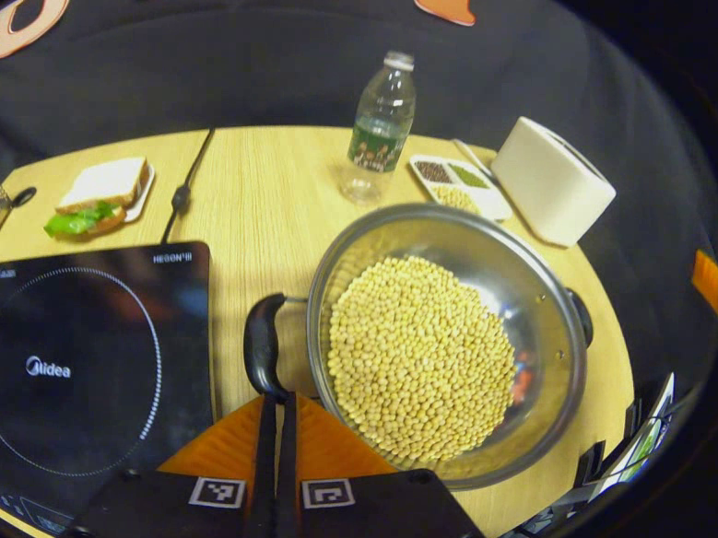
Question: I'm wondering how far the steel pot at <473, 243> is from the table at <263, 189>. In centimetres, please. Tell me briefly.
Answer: approx 25.6 centimetres

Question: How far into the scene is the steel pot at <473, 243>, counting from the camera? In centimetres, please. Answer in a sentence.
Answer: The camera is 28.0 centimetres from the steel pot at <473, 243>.

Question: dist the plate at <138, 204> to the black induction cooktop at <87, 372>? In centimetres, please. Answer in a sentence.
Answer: I'd say 24.2 centimetres.

